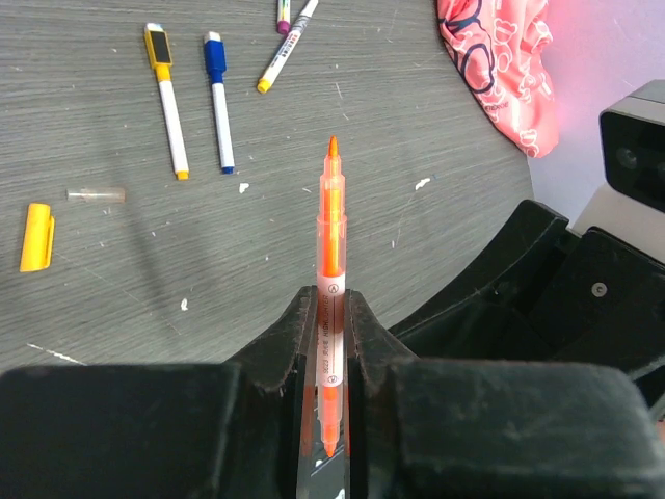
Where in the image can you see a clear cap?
(97, 193)

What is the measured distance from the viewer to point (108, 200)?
0.270 meters

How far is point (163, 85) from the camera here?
29.7 centimetres

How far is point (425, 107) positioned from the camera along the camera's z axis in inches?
19.65

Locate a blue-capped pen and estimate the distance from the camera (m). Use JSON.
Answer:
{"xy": [219, 99], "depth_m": 0.323}

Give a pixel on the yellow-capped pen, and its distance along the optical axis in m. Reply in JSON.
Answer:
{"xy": [167, 99], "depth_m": 0.298}

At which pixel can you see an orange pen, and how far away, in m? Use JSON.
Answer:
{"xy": [330, 222], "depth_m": 0.131}

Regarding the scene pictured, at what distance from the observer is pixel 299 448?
9.1 cm

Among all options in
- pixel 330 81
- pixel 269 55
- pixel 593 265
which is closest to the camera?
pixel 593 265

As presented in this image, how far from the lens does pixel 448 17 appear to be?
509mm

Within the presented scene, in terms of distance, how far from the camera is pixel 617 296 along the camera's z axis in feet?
0.508

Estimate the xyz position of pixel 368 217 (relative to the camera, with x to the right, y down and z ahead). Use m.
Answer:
(0.037, -0.035, 0.430)

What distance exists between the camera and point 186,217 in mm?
311

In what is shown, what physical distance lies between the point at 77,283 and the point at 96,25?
0.177 metres

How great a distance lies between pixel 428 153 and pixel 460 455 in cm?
49.9

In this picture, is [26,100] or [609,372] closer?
[609,372]

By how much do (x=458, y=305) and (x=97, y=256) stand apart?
0.234 metres

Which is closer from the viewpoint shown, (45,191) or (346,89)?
(45,191)

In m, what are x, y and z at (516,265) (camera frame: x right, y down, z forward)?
(0.080, 0.006, 0.176)

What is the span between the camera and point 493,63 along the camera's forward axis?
0.540 metres

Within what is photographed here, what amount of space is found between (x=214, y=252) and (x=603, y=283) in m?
0.259
